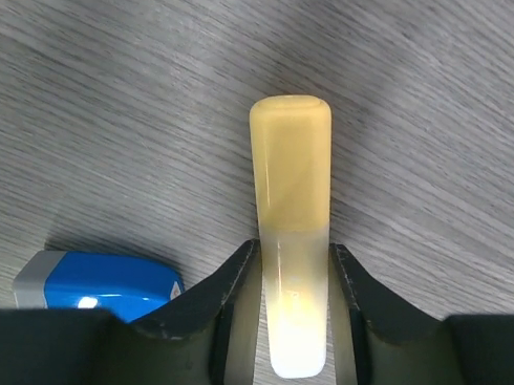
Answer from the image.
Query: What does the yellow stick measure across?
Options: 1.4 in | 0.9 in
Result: 0.9 in
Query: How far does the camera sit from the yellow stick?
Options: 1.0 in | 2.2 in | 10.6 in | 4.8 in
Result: 4.8 in
